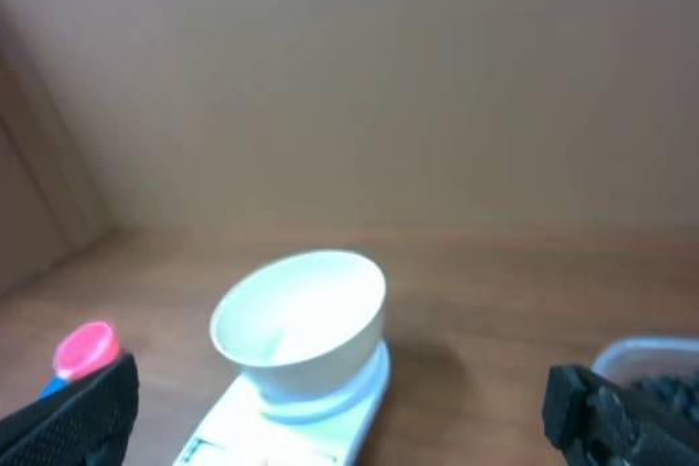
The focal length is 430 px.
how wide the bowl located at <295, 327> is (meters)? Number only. 0.164
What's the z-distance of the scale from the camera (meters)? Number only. 0.383
